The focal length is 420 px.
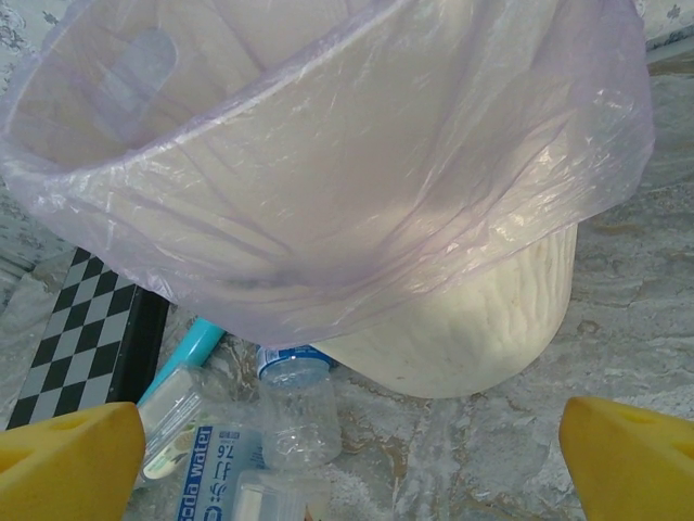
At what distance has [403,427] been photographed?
1.110ft

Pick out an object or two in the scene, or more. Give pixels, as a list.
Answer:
- pink liner (326, 195)

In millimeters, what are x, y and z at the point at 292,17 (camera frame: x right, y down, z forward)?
(-40, -171, 295)

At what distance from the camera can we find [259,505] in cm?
30.1

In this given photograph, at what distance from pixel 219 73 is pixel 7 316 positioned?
2.267ft

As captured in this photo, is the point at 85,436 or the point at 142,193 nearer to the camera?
the point at 85,436

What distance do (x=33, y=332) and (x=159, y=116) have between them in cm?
57.7

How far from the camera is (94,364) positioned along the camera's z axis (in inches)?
19.04

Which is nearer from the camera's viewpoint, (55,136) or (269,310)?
(269,310)

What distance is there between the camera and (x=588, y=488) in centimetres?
8.5

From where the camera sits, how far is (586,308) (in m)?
0.325

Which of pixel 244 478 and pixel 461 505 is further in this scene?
pixel 244 478

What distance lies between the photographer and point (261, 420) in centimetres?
34.9

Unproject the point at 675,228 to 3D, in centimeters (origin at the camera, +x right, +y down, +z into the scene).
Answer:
(25.6, -2.5, 32.8)

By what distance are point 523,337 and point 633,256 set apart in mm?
151

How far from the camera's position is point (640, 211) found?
34.7 cm

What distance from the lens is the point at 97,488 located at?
78 millimetres

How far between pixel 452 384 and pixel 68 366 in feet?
1.507
